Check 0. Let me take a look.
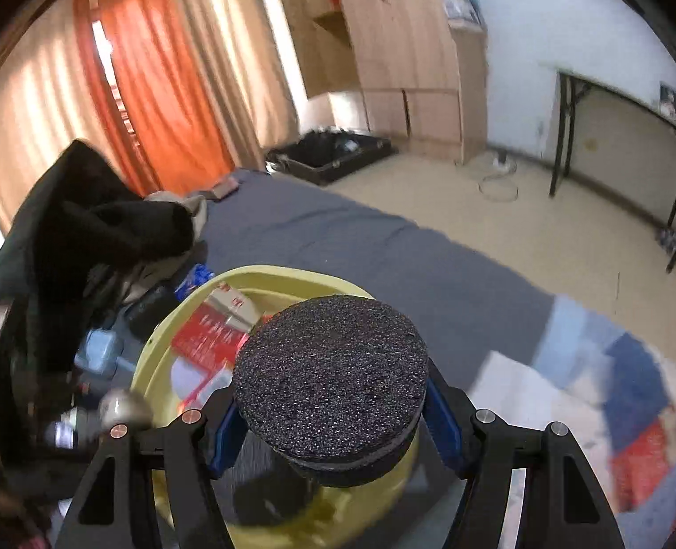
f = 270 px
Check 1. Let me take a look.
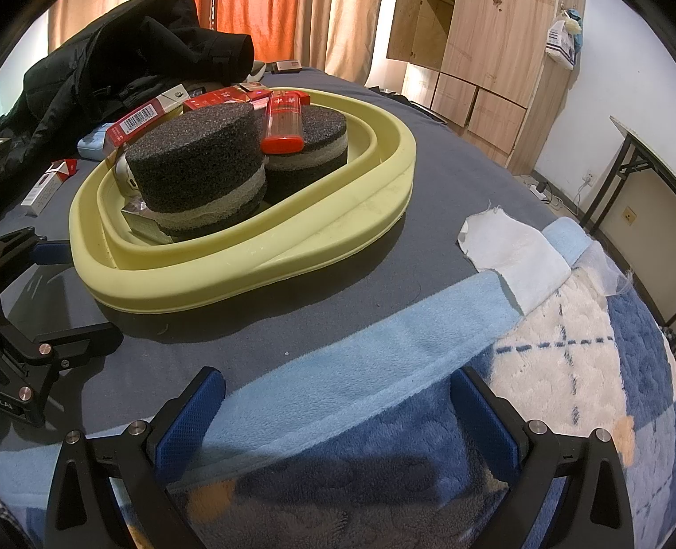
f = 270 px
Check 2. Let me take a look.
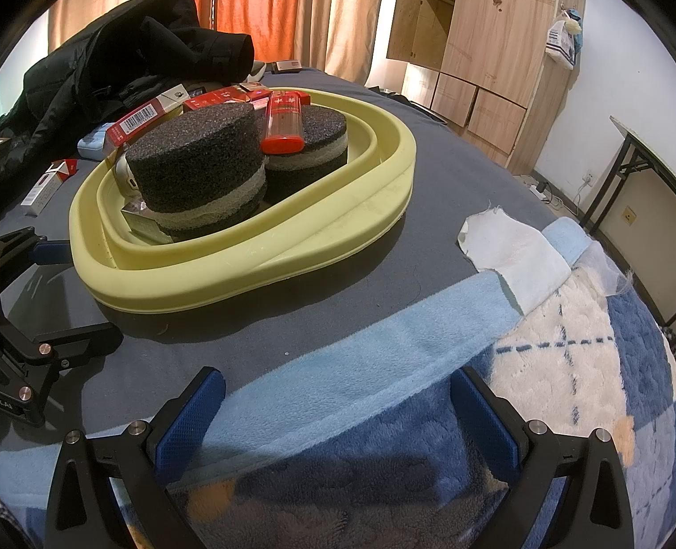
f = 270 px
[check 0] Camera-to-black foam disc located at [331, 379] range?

8.4 centimetres

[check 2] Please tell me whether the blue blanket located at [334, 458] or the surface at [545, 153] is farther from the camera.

the surface at [545, 153]

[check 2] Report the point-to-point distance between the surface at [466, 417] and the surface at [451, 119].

195.2 centimetres

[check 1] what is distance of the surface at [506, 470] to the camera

6.0 centimetres

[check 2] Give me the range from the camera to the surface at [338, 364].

12.3 centimetres

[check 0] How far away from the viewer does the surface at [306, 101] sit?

189.1 centimetres

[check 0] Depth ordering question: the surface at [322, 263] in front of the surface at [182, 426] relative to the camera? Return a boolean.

false

